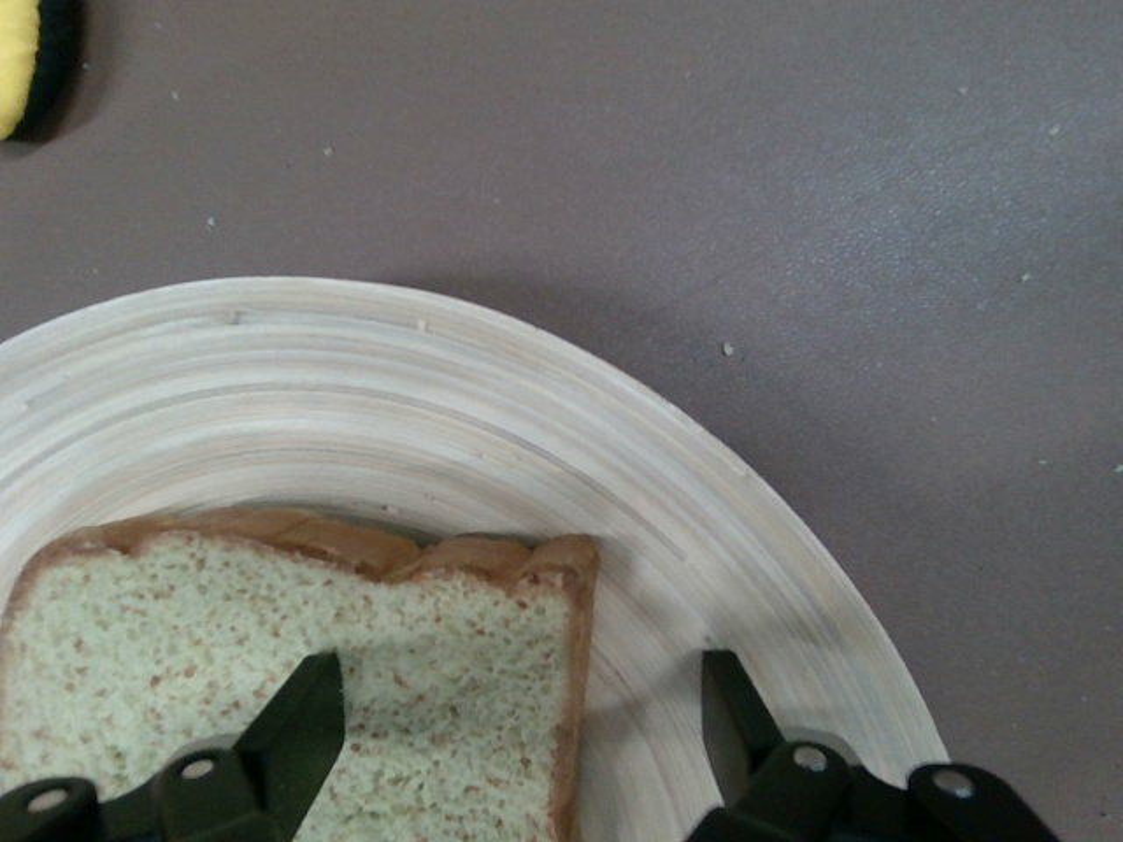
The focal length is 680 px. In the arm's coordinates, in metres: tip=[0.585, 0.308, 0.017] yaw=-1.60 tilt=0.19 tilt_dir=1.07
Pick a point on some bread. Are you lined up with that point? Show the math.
Bread: pixel (150, 632)
Where the gripper would land: (520, 670)
Offset right in the image ≈ -0.078 m
Offset up in the image ≈ 0.016 m
Image right, in the arm's axes = (cos(yaw), sin(yaw)) = (cos(-1.60), sin(-1.60)) = (-0.029, -1.000)
Image up, in the arm's axes = (-sin(yaw), cos(yaw)) = (1.000, -0.029)
Move = offset right × image right + offset up × image up = -0.078 × (-0.029, -1.000) + 0.016 × (1.000, -0.029) = (0.018, 0.078) m
Goal = tip + move = (0.585, 0.308) + (0.018, 0.078) = (0.603, 0.386) m
Length of the move = √(0.018² + 0.078²) = 0.080 m
Lined up (within 0.02 m)? 0.080 ≥ 0.02, so no
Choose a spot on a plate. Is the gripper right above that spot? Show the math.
Plate: pixel (399, 407)
Where the gripper would land: (520, 670)
Offset right in the image ≈ -0.022 m
Offset up in the image ≈ 0.064 m
Image right, in the arm's axes = (cos(yaw), sin(yaw)) = (cos(-1.60), sin(-1.60)) = (-0.029, -1.000)
Image up, in the arm's axes = (-sin(yaw), cos(yaw)) = (1.000, -0.029)
Move = offset right × image right + offset up × image up = -0.022 × (-0.029, -1.000) + 0.064 × (1.000, -0.029) = (0.065, 0.020) m
Goal = tip + move = (0.585, 0.308) + (0.065, 0.020) = (0.650, 0.328) m
Length of the move = √(0.065² + 0.020²) = 0.068 m
Lined up (within 0.02 m)? 0.068 ≥ 0.02, so no
